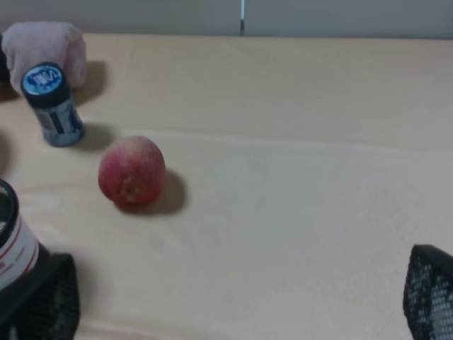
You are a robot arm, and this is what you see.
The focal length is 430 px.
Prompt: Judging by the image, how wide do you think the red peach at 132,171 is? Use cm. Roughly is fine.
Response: My estimate is 7 centimetres.

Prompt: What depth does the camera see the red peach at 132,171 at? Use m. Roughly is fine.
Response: Looks like 0.41 metres.

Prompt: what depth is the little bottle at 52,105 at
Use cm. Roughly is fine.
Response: Looks like 47 centimetres.

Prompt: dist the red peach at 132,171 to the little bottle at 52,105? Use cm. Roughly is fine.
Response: About 13 centimetres.

